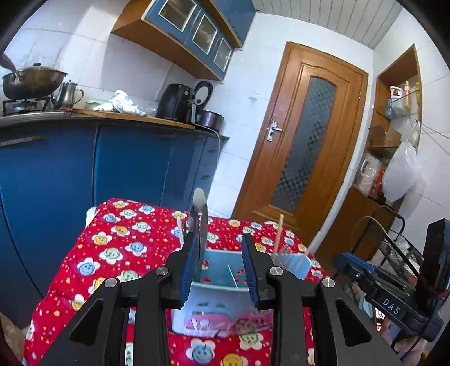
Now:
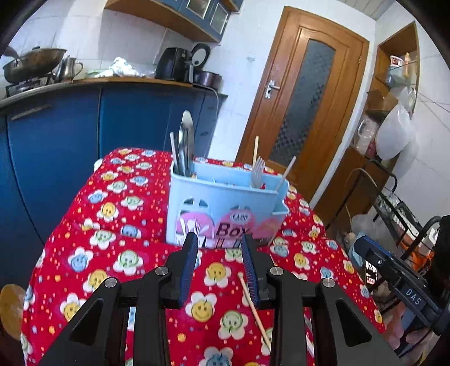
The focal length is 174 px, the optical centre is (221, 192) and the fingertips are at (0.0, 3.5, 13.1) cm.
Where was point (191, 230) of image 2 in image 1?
[203, 326]
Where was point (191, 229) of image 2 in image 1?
[204, 326]
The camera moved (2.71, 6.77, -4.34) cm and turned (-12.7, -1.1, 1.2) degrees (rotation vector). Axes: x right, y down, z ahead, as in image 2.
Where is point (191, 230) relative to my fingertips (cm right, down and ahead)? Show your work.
Same point in image 1: (203, 326)
Lens distortion: too large to triangulate
Estimated depth ≈ 23.5 cm
Right of the camera ≈ -4.2 cm
Down from the camera ≈ 5.2 cm
From the fingertips = (right, down, depth) - fingertips = (-4.2, 5.2, 23.5) - (0.0, 3.5, 13.1) = (-4.2, 1.7, 10.4) cm
Is that point where the fingertips would close? no
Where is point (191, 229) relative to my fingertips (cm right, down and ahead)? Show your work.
Same point in image 1: (204, 326)
Lens distortion: too large to triangulate
Estimated depth ≈ 23.5 cm
Right of the camera = (x - centre x) * depth / focal length = (191 - 221) * 23.5 / 174 = -4.1 cm
Down from the camera = (y - centre y) * depth / focal length = (229 - 192) * 23.5 / 174 = 5.0 cm
From the fingertips = (right, down, depth) - fingertips = (-4.1, 5.0, 23.5) - (0.0, 3.5, 13.1) = (-4.1, 1.5, 10.4) cm
Is that point where the fingertips would close? no
